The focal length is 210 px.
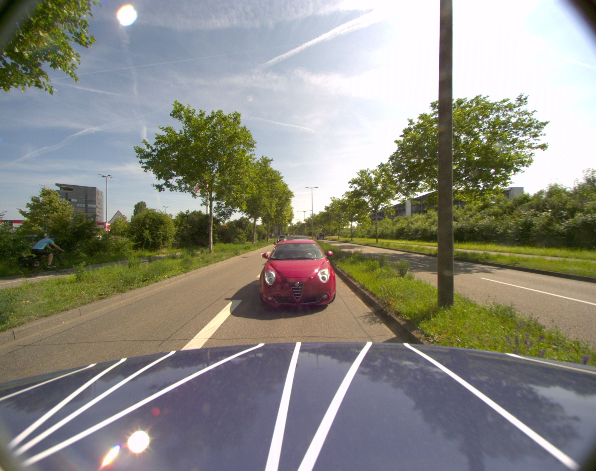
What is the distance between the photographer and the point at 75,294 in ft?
18.4

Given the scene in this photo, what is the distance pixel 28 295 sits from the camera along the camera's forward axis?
552 centimetres

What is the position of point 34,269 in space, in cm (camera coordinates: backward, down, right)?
(-864, 129, -1093)

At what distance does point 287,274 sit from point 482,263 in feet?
39.4

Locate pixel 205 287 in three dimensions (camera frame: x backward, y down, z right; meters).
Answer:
(-7.23, 1.70, -3.25)

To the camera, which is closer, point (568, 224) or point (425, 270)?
point (425, 270)

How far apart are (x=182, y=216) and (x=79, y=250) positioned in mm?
15534

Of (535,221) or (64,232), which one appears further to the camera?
(535,221)

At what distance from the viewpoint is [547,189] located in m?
24.3

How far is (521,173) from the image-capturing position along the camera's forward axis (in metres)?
14.0

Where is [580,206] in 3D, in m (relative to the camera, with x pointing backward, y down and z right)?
(-18.31, -2.73, 24.65)

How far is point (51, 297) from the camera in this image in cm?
516

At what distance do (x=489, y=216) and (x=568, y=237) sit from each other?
7.79 meters

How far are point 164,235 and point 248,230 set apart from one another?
110ft

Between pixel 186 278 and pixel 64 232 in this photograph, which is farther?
pixel 64 232

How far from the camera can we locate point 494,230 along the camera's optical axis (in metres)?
24.2

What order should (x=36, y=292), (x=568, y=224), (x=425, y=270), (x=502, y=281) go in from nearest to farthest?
(x=36, y=292), (x=502, y=281), (x=425, y=270), (x=568, y=224)

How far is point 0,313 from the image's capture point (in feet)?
11.6

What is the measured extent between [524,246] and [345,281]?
2387cm

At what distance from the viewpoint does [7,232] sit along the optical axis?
9.81 m

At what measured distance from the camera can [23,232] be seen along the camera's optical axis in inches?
419

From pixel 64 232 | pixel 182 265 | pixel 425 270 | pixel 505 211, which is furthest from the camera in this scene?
pixel 505 211

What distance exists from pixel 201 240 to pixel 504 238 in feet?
117
